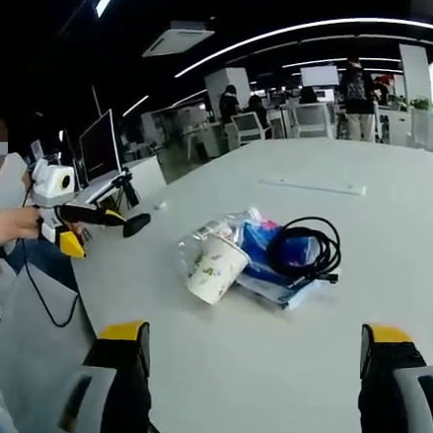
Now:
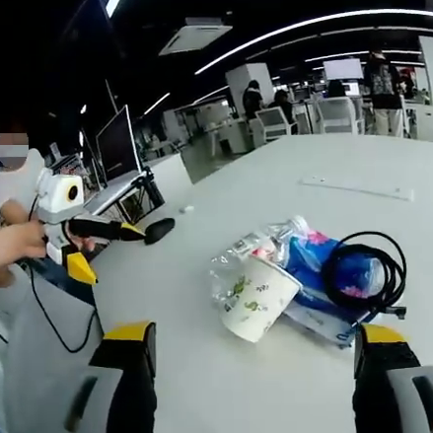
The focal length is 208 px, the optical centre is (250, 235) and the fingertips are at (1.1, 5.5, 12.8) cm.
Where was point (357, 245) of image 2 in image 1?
[299, 227]
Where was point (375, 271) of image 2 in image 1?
[312, 246]
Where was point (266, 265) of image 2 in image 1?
[221, 242]
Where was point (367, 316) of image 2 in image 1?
[301, 280]
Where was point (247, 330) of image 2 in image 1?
[205, 292]
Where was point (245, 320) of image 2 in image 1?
[203, 283]
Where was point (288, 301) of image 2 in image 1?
[239, 271]
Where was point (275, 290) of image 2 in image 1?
[227, 260]
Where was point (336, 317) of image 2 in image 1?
[279, 284]
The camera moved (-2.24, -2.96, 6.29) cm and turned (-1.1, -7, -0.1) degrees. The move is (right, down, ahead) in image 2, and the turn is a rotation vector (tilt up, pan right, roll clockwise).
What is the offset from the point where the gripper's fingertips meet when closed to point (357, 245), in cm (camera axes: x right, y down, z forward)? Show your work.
Same point in image 1: (299, 227)
Lens distortion: too large to triangulate
Depth ≈ 23.4 cm
Right of the camera ≈ 13.3 cm
Down from the camera ≈ 1.2 cm
Offset = (right, down, depth) − fingertips = (13.3, 1.2, 23.4) − (1.1, 5.5, 12.8) = (12.2, -4.3, 10.6) cm
Between the fingers? no
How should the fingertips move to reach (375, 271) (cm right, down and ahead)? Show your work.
Same point in image 1: (312, 246)
Lens distortion: too large to triangulate
Depth ≈ 20.1 cm
Right of the camera ≈ 14.0 cm
Down from the camera ≈ 4.1 cm
Offset = (right, down, depth) − fingertips = (14.0, 4.1, 20.1) − (1.1, 5.5, 12.8) = (12.9, -1.4, 7.3) cm
Between the fingers? no
